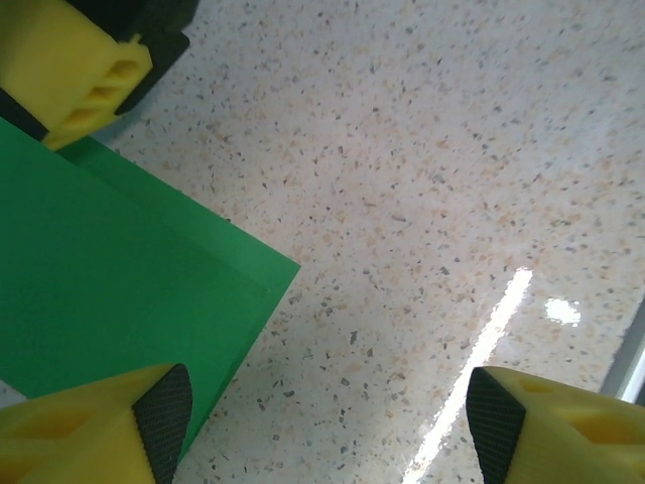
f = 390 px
Operator: Which lies at the greater depth: the spot at x=431, y=144 or the spot at x=137, y=418?
Robot: the spot at x=431, y=144
Operator: Looking at this photo, what's the depth of the spot at x=123, y=15 in centimeters? Roughly is fine.
Robot: 10 centimetres
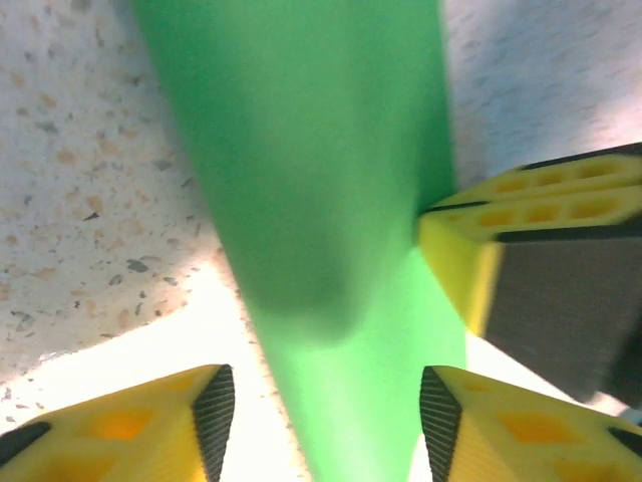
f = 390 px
Operator: Which lies at the greater depth: the spot at x=109, y=36 or the spot at x=502, y=56?
Robot: the spot at x=502, y=56
Operator: Looking at this photo, what's the depth of the spot at x=597, y=284 in centimeters? Roughly is fine.
Robot: 9 centimetres
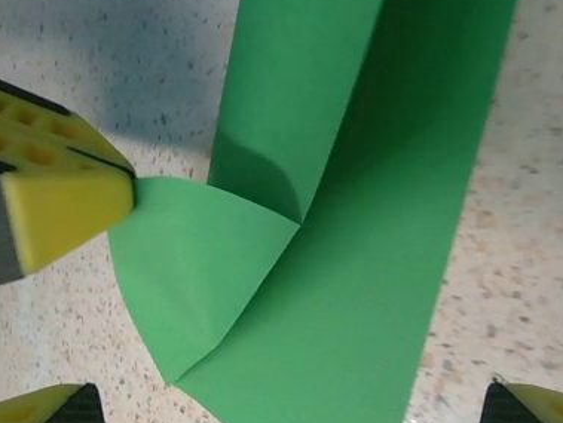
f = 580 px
Operator: Which lies at the greater depth: the spot at x=173, y=333 or the spot at x=137, y=348?
Robot: the spot at x=137, y=348
Operator: Looking at this photo, what's the depth of the spot at x=320, y=260 in centimeters? Roughly is fine.
Robot: 18 centimetres
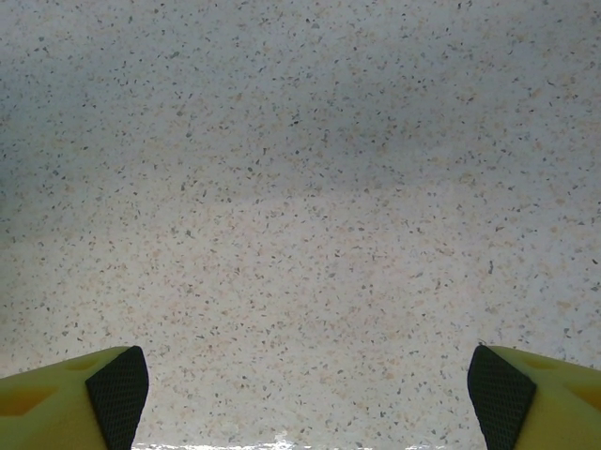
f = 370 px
Operator: Which lies at the greater depth: the spot at x=576, y=228 or the spot at x=118, y=213?
Robot: the spot at x=118, y=213
Operator: Looking at this photo, what's the depth of the spot at x=381, y=375 in centimeters? Roughly is fine.
Robot: 22 centimetres
